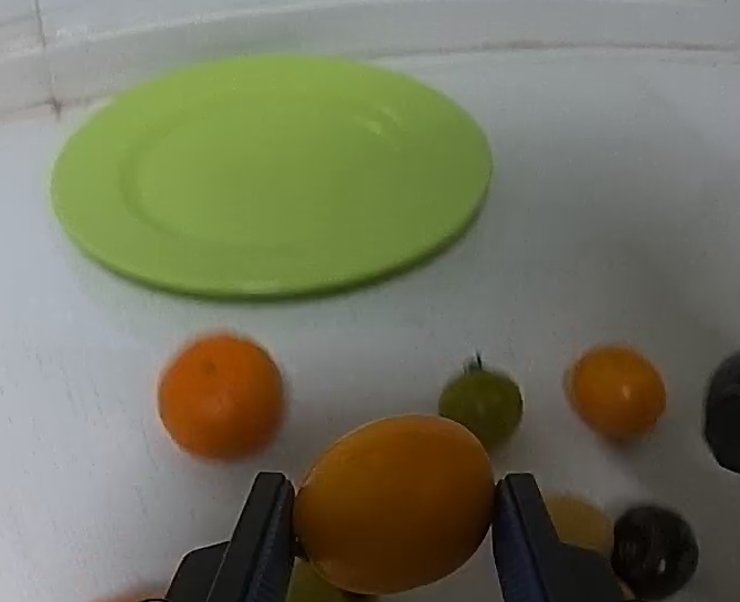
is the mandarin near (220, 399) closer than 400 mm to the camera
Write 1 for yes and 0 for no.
1

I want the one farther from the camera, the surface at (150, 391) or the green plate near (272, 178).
The green plate near (272, 178)

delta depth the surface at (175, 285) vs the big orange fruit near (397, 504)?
Roughly 147 mm

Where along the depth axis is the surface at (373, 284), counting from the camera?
Roughly 284 mm

